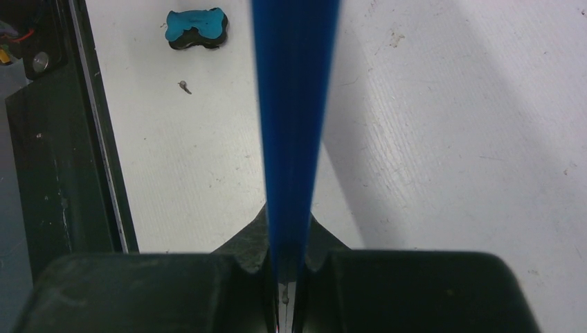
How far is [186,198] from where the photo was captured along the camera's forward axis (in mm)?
341

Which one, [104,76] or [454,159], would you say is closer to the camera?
[454,159]

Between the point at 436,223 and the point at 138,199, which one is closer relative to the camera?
the point at 436,223

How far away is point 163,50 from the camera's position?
1.231 feet

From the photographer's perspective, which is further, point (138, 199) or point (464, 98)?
point (138, 199)

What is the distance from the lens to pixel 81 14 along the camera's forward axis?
425 mm

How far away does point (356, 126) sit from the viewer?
29.8 cm

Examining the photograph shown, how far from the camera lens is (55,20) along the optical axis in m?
0.43

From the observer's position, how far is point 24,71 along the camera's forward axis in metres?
0.43

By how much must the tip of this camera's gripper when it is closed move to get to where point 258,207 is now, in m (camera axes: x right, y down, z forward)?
(-0.031, 0.025, 0.166)

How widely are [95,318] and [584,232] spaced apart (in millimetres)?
331

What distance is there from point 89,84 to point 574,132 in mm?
540

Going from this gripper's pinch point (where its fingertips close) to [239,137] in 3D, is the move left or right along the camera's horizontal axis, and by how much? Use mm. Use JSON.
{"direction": "left", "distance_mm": 53}

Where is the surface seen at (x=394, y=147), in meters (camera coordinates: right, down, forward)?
(0.098, -0.018, 0.286)

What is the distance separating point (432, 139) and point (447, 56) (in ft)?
0.26

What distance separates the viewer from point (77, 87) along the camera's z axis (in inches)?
15.96

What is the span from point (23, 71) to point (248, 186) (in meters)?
0.41

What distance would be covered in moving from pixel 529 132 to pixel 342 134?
0.16 m

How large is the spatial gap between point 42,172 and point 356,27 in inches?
17.52

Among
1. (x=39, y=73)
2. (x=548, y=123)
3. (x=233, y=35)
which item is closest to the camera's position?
(x=548, y=123)

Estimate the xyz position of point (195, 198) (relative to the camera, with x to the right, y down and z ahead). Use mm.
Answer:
(-108, 37, 338)

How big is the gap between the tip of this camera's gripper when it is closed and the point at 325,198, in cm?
15.3

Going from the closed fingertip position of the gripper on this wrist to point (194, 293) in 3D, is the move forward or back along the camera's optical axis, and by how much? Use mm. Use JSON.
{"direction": "back", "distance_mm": 116}

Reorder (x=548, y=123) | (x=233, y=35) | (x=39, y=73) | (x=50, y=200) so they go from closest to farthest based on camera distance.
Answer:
(x=548, y=123)
(x=233, y=35)
(x=50, y=200)
(x=39, y=73)

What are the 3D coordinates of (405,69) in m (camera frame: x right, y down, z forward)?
(0.111, -0.094, 0.291)

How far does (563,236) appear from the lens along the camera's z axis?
0.24 metres

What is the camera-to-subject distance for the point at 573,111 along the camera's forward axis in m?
0.25
